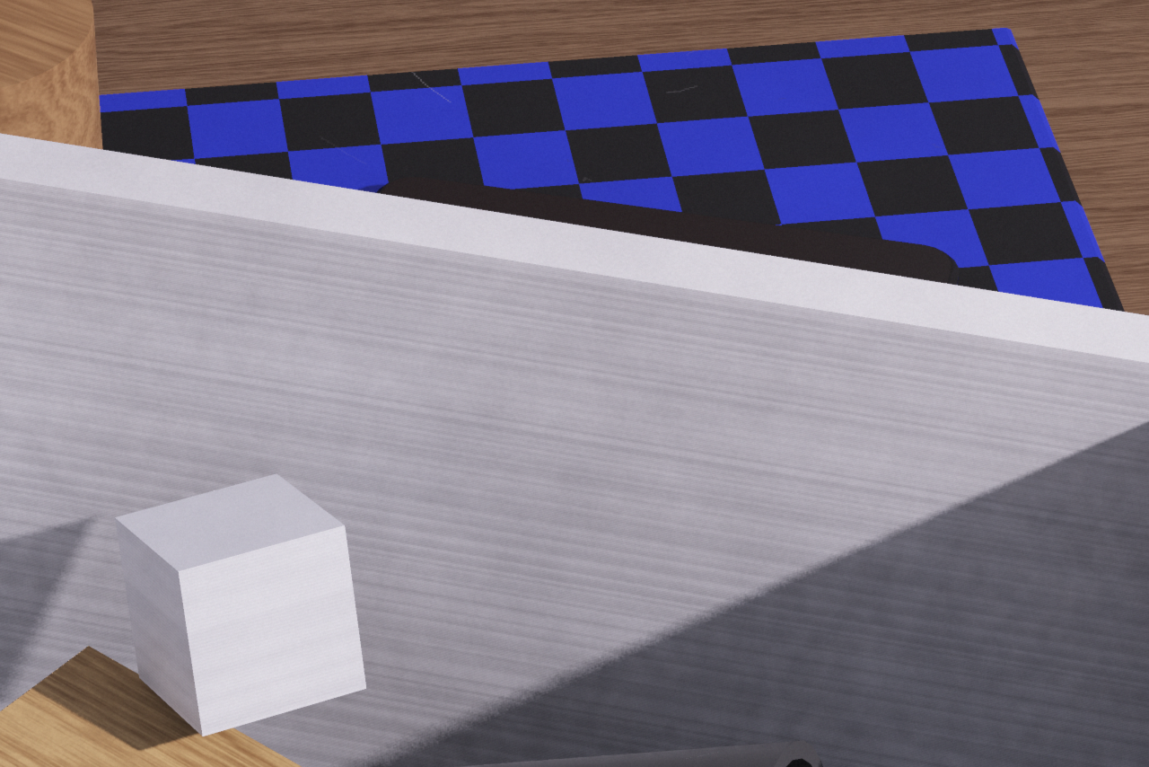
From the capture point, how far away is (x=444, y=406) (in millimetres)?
806

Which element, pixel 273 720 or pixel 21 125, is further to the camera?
pixel 21 125

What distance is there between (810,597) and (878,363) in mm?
57

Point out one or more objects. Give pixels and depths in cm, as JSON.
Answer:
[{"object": "block", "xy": [241, 603], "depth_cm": 77.6}]

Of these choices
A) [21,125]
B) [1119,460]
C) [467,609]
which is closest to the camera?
[1119,460]

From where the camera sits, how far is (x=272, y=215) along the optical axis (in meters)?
0.791

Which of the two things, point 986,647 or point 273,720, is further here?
point 273,720

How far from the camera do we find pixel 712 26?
2612mm

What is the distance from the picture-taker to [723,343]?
0.781 metres

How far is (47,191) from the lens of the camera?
0.799m

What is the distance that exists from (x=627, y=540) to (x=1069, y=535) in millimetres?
82

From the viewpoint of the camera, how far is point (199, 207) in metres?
0.793

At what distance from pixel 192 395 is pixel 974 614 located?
148 mm

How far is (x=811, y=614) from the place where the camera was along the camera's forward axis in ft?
2.670

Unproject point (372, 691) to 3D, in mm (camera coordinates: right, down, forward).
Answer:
(-39, 59, 853)

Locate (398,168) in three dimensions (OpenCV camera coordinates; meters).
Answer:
(-0.043, -0.053, 1.097)

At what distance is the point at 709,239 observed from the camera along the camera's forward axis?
1.061m

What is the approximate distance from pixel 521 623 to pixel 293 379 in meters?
0.065
